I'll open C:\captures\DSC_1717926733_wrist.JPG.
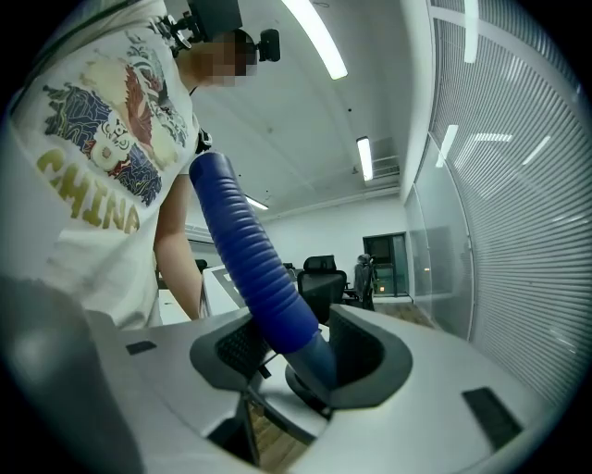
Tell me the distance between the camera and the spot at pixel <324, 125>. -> 2.56 meters.
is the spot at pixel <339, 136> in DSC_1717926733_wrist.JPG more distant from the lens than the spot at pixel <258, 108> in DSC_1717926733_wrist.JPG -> Yep.
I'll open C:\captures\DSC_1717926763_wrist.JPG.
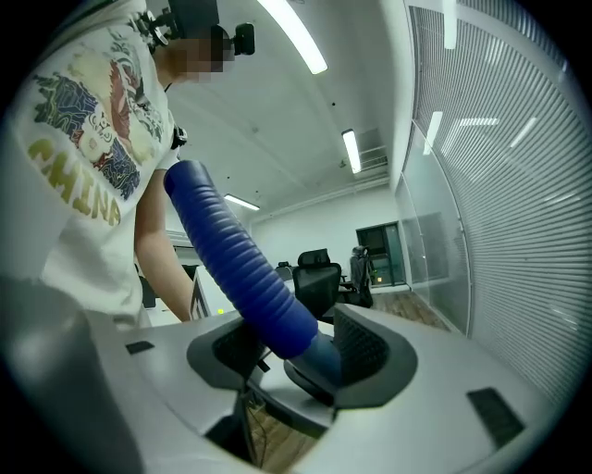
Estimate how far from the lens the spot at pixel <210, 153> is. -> 2.85 meters.
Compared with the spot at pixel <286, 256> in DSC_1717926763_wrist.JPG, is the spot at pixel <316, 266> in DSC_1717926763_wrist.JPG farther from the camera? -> Nope.
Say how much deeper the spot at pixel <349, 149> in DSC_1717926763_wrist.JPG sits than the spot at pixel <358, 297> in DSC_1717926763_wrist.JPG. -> 0.50 meters.
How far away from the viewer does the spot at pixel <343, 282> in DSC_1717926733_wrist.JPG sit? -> 1.32 meters.
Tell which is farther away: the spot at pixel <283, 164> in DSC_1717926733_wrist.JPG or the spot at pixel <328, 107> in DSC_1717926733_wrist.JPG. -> The spot at pixel <283, 164> in DSC_1717926733_wrist.JPG.
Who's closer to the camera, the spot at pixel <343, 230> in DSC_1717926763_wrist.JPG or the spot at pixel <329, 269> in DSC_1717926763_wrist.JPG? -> The spot at pixel <329, 269> in DSC_1717926763_wrist.JPG.
